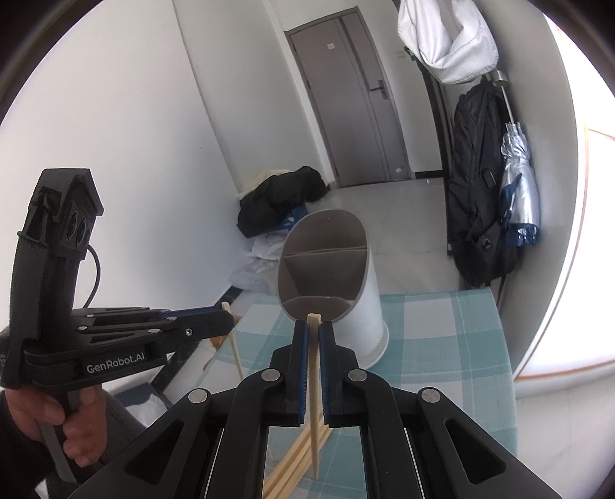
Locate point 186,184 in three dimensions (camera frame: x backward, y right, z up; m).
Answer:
(-1.028, -0.647, 0.416)

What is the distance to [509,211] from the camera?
0.994ft

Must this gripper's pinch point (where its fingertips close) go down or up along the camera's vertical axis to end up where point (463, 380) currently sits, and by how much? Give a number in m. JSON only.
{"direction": "down", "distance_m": 0.097}

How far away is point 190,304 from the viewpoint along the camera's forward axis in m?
1.057

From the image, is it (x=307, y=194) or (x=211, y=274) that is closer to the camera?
(x=211, y=274)

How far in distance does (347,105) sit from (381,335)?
2479 mm

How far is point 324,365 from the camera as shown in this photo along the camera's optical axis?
8.7 cm

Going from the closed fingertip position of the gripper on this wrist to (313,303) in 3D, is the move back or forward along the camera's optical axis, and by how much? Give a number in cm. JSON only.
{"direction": "forward", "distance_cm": 12.4}

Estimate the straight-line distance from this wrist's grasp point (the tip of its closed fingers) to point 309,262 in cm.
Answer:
15.2

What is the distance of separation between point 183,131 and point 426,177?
2225mm

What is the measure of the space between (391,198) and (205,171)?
1491mm

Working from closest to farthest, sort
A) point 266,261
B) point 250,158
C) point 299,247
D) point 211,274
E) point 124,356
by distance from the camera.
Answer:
point 124,356 < point 299,247 < point 211,274 < point 266,261 < point 250,158

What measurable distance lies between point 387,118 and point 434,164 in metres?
0.679

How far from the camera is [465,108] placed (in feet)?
1.032

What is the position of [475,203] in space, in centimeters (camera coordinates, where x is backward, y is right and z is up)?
(-38.5, 32.5, 12.6)

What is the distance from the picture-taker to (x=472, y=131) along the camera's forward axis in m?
0.313

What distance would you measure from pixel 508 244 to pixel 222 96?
1.665m

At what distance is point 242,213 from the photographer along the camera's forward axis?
124.6 cm

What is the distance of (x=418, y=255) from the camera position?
3.784 feet

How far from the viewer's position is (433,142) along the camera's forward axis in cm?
191.2

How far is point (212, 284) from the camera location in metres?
1.186

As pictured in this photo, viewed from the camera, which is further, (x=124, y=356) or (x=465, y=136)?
(x=465, y=136)

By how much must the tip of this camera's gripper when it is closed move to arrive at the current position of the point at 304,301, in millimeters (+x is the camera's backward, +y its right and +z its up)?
(-129, -12, -3)

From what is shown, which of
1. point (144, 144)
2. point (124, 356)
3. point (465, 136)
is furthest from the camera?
point (144, 144)

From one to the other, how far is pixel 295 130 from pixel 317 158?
473 mm

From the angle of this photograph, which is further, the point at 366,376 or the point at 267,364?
the point at 267,364

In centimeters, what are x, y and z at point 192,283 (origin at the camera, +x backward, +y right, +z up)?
(-107.5, -61.1, -8.8)
